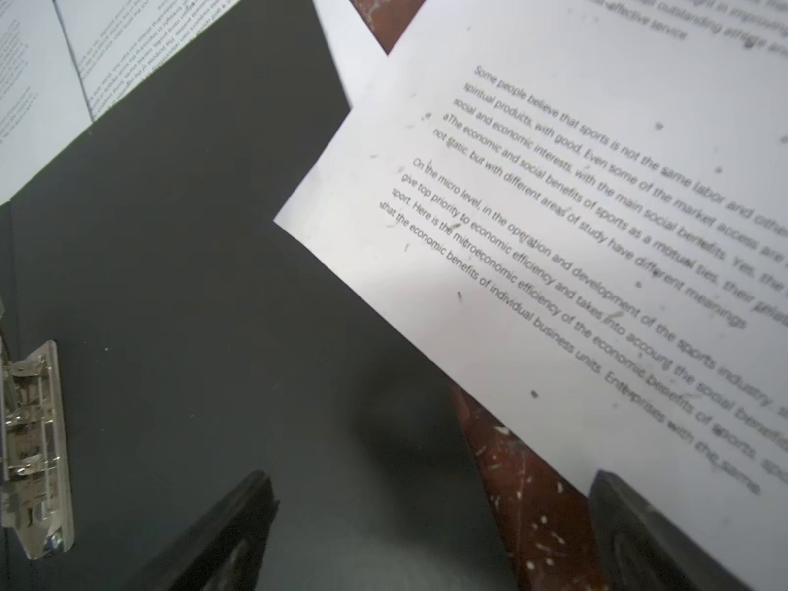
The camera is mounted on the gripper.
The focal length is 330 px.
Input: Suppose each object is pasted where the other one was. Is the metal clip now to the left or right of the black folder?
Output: Right
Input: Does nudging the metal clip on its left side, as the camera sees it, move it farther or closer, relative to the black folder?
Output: Closer
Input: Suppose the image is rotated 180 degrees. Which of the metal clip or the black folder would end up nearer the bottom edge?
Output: The black folder
